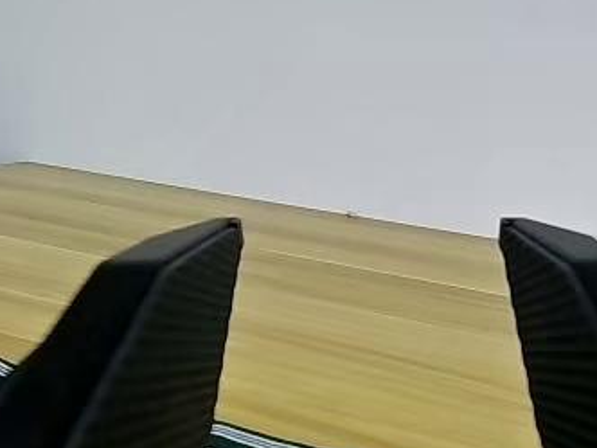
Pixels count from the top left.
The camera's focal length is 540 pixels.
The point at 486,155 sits 69.7 cm from the camera.
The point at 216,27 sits 80.1 cm from the camera.
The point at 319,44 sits 74.7 cm from the camera.
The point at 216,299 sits 9.4 cm from the camera.
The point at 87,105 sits 93.0 cm from the camera.
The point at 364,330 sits 50.1 cm from the camera.
